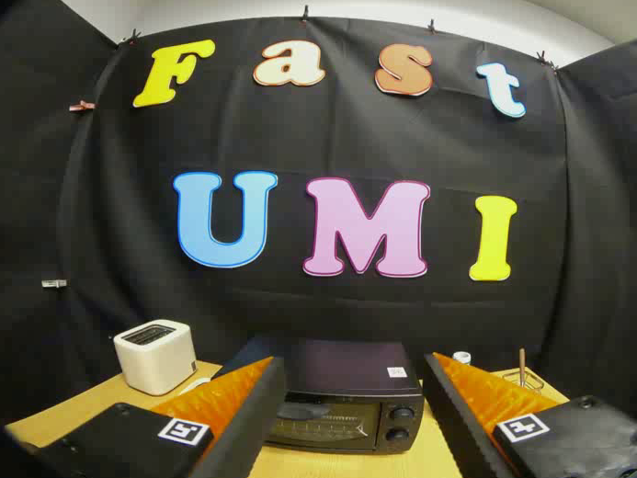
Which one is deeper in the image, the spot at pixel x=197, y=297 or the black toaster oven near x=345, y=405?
the spot at pixel x=197, y=297
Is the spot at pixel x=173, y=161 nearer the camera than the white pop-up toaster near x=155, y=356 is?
no
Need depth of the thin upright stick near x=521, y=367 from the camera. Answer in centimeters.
52.8 centimeters
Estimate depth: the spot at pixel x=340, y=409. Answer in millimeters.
380 millimeters
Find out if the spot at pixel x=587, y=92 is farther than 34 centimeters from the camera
yes
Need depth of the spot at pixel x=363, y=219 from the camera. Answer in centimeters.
85.2 centimeters
